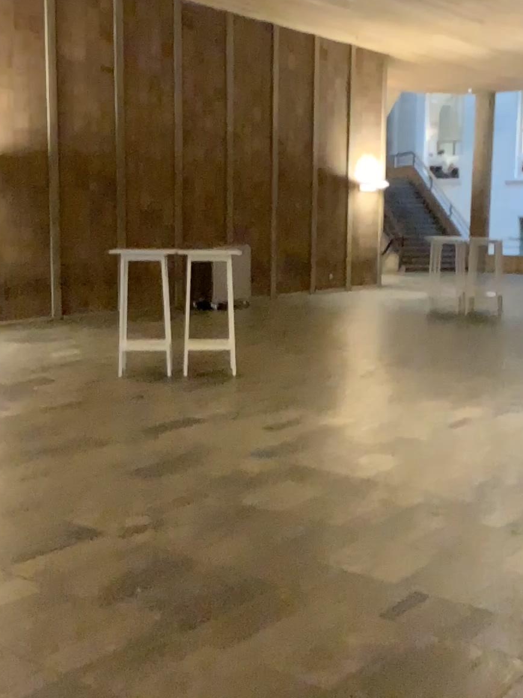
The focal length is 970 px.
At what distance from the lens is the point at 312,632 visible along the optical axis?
11.8 ft

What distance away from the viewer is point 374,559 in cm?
431

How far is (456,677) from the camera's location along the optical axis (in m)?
3.25

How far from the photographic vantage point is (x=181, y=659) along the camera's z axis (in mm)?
3369

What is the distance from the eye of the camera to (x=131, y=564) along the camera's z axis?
4.23 metres

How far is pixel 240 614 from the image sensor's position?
12.3 ft

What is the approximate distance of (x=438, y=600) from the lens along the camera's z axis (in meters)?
3.88
